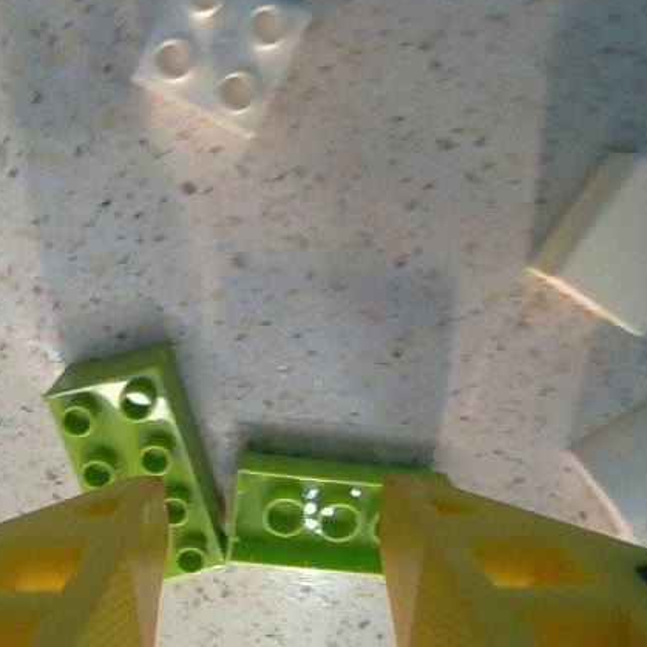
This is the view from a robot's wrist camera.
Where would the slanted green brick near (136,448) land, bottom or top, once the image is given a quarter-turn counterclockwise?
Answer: bottom
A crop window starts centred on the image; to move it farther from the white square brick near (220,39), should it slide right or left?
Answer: right
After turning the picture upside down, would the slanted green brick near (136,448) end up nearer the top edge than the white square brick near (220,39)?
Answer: yes
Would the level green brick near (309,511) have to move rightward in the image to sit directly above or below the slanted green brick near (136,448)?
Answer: no
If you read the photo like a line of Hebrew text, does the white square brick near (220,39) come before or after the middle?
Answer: after
